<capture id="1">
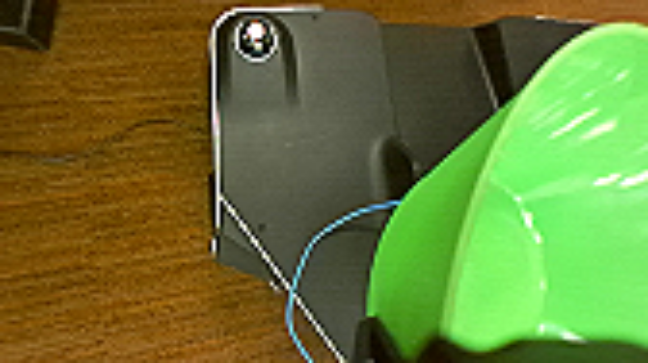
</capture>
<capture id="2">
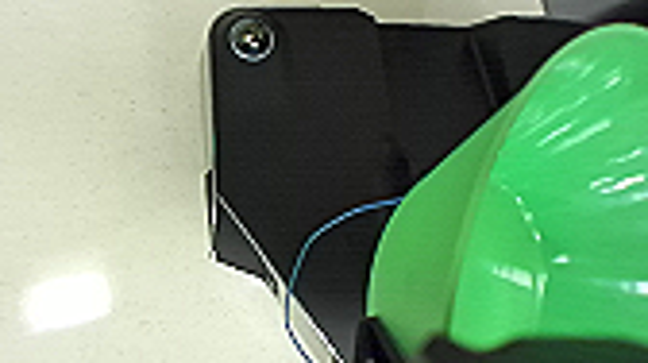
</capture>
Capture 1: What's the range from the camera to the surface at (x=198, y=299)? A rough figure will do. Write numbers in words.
Fifty-five centimetres.
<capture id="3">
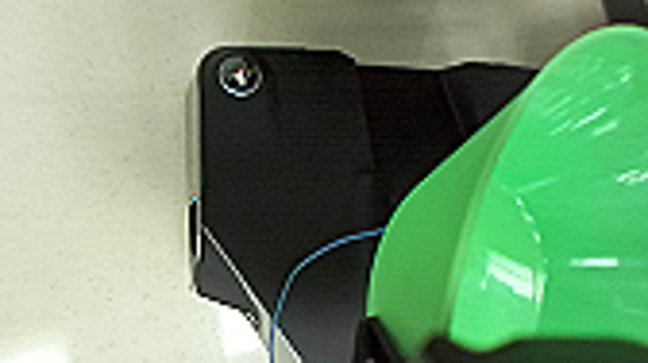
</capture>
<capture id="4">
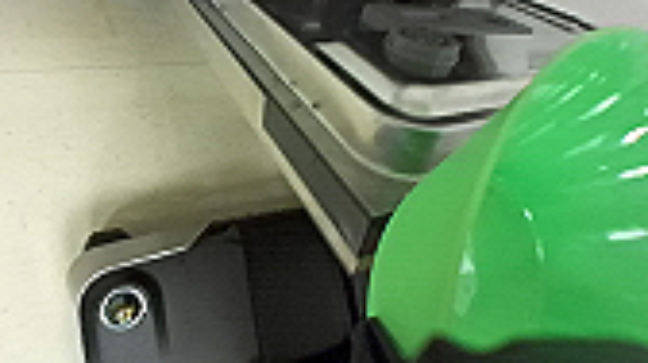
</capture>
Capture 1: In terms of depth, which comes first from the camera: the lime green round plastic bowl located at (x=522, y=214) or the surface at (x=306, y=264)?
The lime green round plastic bowl located at (x=522, y=214).
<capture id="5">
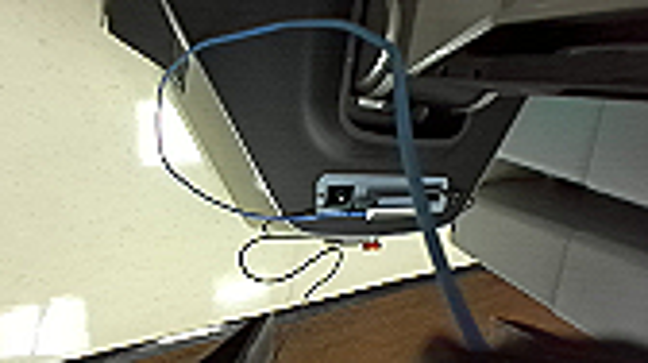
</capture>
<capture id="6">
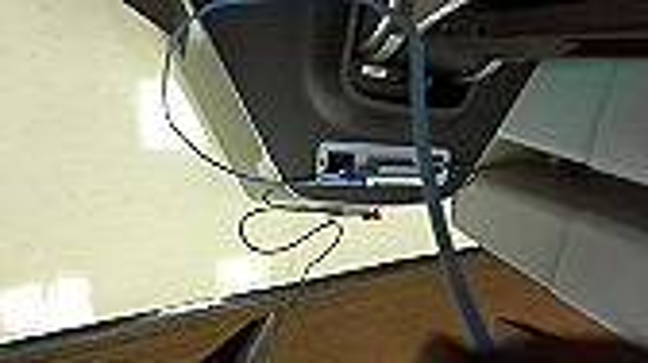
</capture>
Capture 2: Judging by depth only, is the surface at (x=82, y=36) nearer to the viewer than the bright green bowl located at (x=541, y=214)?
No.
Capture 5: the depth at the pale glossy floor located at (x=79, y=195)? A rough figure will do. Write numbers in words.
Sixty-two centimetres.
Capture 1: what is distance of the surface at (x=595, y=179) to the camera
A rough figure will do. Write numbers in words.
Seventeen centimetres.
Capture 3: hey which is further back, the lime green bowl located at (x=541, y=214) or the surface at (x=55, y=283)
The surface at (x=55, y=283).
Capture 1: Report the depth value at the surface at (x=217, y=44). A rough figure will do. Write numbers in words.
Forty-four centimetres.
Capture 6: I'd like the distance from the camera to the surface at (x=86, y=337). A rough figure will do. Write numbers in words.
Seventy centimetres.
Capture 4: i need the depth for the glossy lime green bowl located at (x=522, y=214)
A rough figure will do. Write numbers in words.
Twenty centimetres.
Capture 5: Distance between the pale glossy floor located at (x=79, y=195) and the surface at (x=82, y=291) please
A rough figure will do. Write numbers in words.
Nineteen centimetres.
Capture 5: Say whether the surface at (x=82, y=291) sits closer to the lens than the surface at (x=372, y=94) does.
No.
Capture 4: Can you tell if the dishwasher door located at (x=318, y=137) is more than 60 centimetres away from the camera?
No.
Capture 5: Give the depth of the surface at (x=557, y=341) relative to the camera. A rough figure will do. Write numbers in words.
Ten centimetres.
